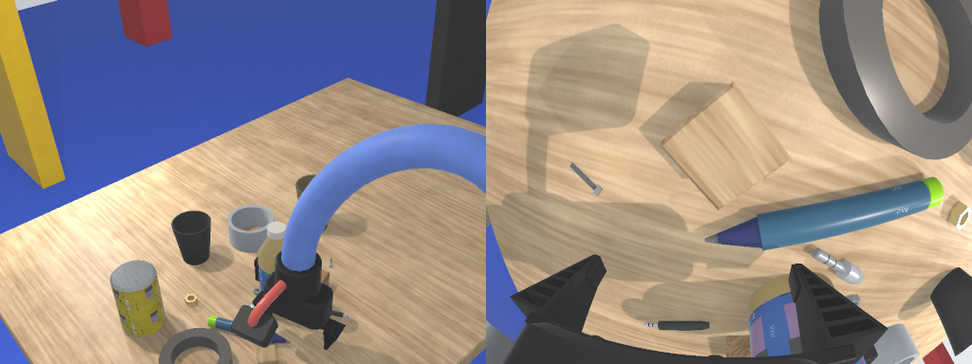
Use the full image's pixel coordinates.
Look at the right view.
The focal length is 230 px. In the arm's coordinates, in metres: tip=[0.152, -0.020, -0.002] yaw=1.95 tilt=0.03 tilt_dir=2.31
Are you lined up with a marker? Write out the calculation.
Marker: at (832, 216)
Spot straight below the gripper: (694, 244)
Gap right in the picture ≈ 0.067 m
Gap up in the picture ≈ 0.027 m
Picture right, in the arm's axes = (cos(yaw), sin(yaw)) = (cos(1.95), sin(1.95)) = (-0.370, 0.929)
Picture up, in the arm's axes = (-sin(yaw), cos(yaw)) = (-0.929, -0.370)
Move = gap right · picture right + gap up · picture up = 0.067 · (-0.370, 0.929) + 0.027 · (-0.929, -0.370) = (-0.050, 0.052) m
New position = tip + move = (0.152, -0.020) + (-0.050, 0.052) = (0.102, 0.032) m
Distance to move = √((-0.050)² + 0.052²) = 0.072 m
Lined up (within 0.02 m)? 0.072 ≥ 0.02, so no
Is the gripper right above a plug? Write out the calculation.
Plug: at (679, 325)
Spot straight below the gripper: (694, 244)
Gap right in the picture ≈ -0.020 m
Gap up in the picture ≈ -0.079 m
Picture right, in the arm's axes = (cos(yaw), sin(yaw)) = (cos(1.95), sin(1.95)) = (-0.370, 0.929)
Picture up, in the arm's axes = (-sin(yaw), cos(yaw)) = (-0.929, -0.370)
Move = gap right · picture right + gap up · picture up = -0.020 · (-0.370, 0.929) + (-0.079) · (-0.929, -0.370) = (0.081, 0.011) m
New position = tip + move = (0.152, -0.020) + (0.081, 0.011) = (0.233, -0.009) m
Distance to move = √(0.081² + 0.011²) = 0.082 m
Lined up (within 0.02 m)? 0.082 ≥ 0.02, so no
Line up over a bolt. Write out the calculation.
Bolt: at (587, 179)
Spot straight below the gripper: (694, 244)
Gap right in the picture ≈ -0.056 m
Gap up in the picture ≈ 0.042 m
Picture right, in the arm's axes = (cos(yaw), sin(yaw)) = (cos(1.95), sin(1.95)) = (-0.370, 0.929)
Picture up, in the arm's axes = (-sin(yaw), cos(yaw)) = (-0.929, -0.370)
Move = gap right · picture right + gap up · picture up = -0.056 · (-0.370, 0.929) + 0.042 · (-0.929, -0.370) = (-0.018, -0.068) m
New position = tip + move = (0.152, -0.020) + (-0.018, -0.068) = (0.134, -0.088) m
Distance to move = √((-0.018)² + (-0.068)²) = 0.070 m
Lined up already (within 0.02 m)? 0.070 ≥ 0.02, so no
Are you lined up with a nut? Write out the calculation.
Nut: at (854, 299)
Spot straight below the gripper: (694, 244)
Gap right in the picture ≈ 0.115 m
Gap up in the picture ≈ -0.059 m
Picture right, in the arm's axes = (cos(yaw), sin(yaw)) = (cos(1.95), sin(1.95)) = (-0.370, 0.929)
Picture up, in the arm's axes = (-sin(yaw), cos(yaw)) = (-0.929, -0.370)
Move = gap right · picture right + gap up · picture up = 0.115 · (-0.370, 0.929) + (-0.059) · (-0.929, -0.370) = (0.012, 0.129) m
New position = tip + move = (0.152, -0.020) + (0.012, 0.129) = (0.164, 0.109) m
Distance to move = √(0.012² + 0.129²) = 0.130 m
Lined up (within 0.02 m)? 0.130 ≥ 0.02, so no
